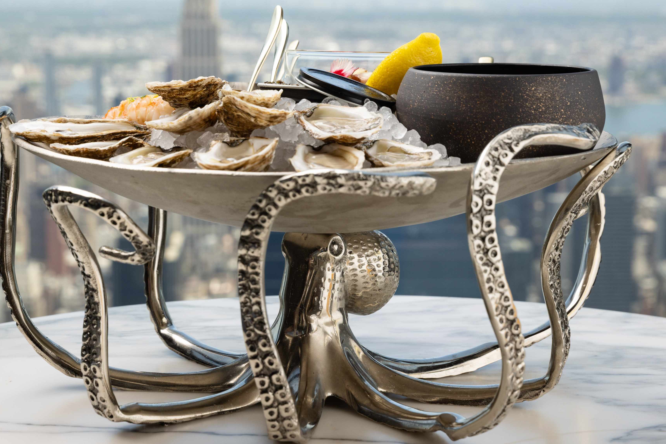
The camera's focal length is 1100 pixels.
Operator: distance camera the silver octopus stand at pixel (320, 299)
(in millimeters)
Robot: 787
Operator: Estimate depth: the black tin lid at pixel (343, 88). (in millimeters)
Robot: 755
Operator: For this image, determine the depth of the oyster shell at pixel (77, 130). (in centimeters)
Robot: 74.1
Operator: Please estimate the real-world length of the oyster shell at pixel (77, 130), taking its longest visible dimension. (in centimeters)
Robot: 9.4
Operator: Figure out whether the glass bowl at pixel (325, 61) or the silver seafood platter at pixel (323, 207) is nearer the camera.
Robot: silver seafood platter
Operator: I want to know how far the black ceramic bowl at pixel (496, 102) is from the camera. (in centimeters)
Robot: 69.4
